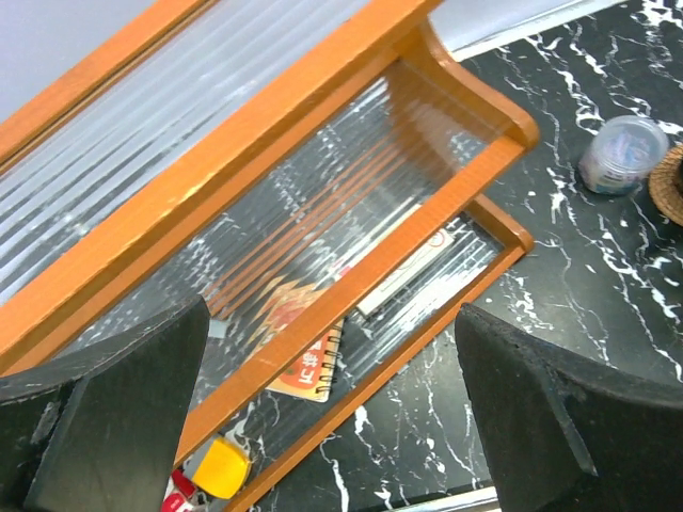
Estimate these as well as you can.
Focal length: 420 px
Depth to the point at x=521, y=267, please.
[1] 11.0 centimeters
[2] 41.8 centimeters
[3] 21.4 centimeters
-> [2] 41.8 centimeters
Depth reading at the wooden rack @ x=470, y=101?
[1] 30.1 centimeters
[2] 10.5 centimeters
[3] 17.7 centimeters
[4] 51.1 centimeters
-> [1] 30.1 centimeters
what depth is the notebook @ x=311, y=368 at
[1] 40.7 centimeters
[2] 28.0 centimeters
-> [1] 40.7 centimeters
depth of the point at x=497, y=341
[1] 5.1 centimeters
[2] 10.9 centimeters
[3] 7.5 centimeters
-> [2] 10.9 centimeters
What depth would a depth sensor at the camera report for the point at x=568, y=273?
[1] 4.6 centimeters
[2] 19.7 centimeters
[3] 40.8 centimeters
[4] 9.6 centimeters
-> [3] 40.8 centimeters
